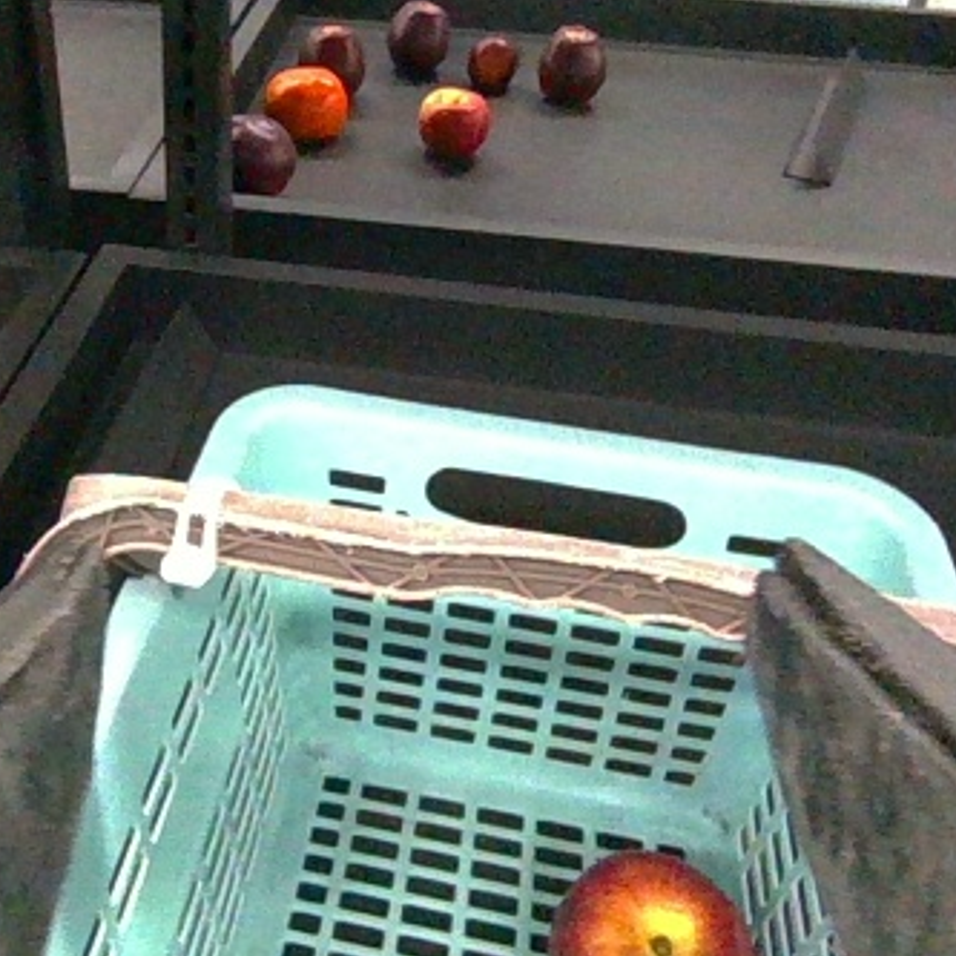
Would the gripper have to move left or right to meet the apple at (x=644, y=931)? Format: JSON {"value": "right"}
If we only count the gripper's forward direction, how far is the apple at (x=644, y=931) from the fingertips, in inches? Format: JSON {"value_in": 6.9}
